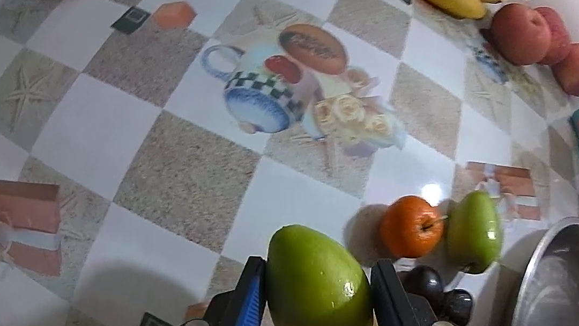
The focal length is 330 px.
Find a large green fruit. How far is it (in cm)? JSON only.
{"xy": [317, 289], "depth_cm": 9.9}
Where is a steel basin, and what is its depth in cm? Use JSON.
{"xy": [567, 291], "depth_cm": 25.2}
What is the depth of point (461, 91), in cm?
26.4
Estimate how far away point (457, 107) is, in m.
0.256
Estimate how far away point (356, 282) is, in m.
0.104
